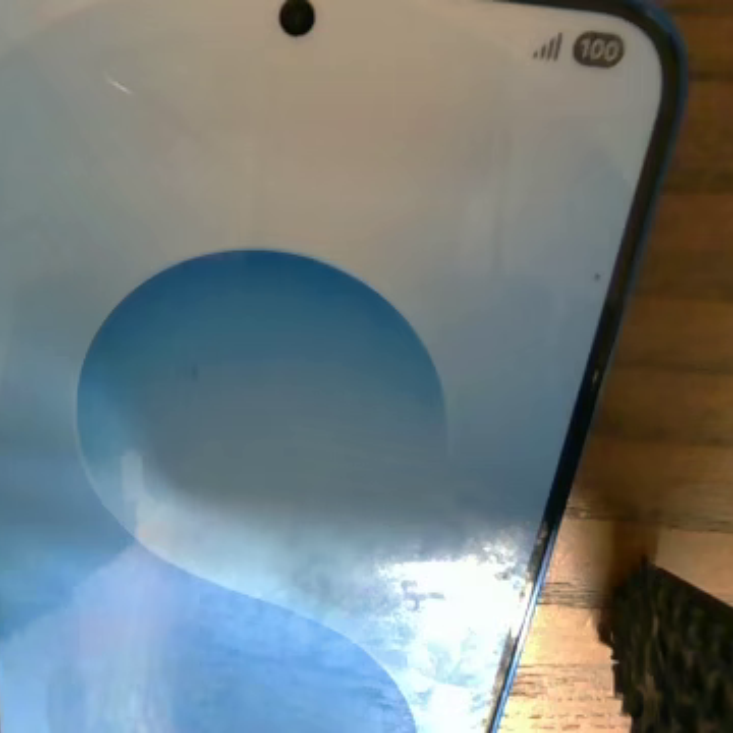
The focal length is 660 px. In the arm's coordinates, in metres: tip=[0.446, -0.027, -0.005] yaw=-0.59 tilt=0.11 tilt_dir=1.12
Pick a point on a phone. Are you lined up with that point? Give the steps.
Phone: at (279, 367)
Where the gripper would land: (296, 601)
Gap right in the image ≈ -0.002 m
Gap up in the image ≈ 0.039 m
Image right, in the arm's axes = (cos(yaw), sin(yaw)) = (cos(-0.59), sin(-0.59)) = (0.831, -0.556)
Image up, in the arm's axes = (-sin(yaw), cos(yaw)) = (0.556, 0.831)
Move = gap right × image right + gap up × image up = -0.002 × (0.831, -0.556) + 0.039 × (0.556, 0.831) = (0.020, 0.034) m
New position = tip + move = (0.446, -0.027) + (0.020, 0.034) = (0.466, 0.007) m
Distance to move = √(0.020² + 0.034²) = 0.039 m
Lined up (within 0.02 m)? 0.039 ≥ 0.02, so no
